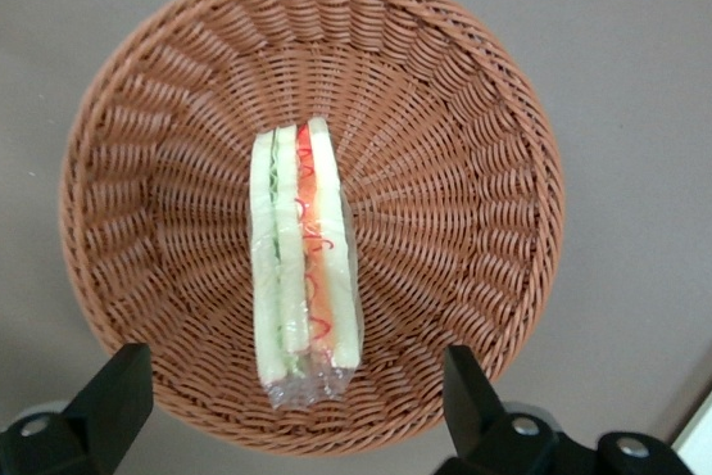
Seen from the gripper's frame, the fingertips reach the round reddish-brown wicker basket at (x=143, y=136) by moving 11 cm left, 6 cm up and 16 cm forward.
